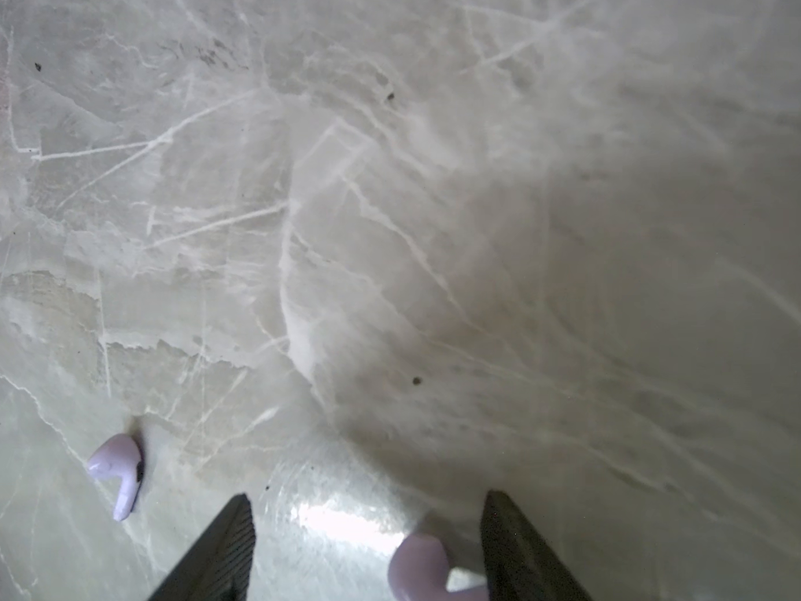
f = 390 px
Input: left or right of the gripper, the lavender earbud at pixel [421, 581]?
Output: right
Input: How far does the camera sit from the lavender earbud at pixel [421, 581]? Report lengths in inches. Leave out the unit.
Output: 3.8
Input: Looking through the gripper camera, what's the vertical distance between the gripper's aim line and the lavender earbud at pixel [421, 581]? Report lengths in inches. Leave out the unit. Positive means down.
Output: 0.6
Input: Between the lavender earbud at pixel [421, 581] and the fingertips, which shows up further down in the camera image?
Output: the lavender earbud at pixel [421, 581]
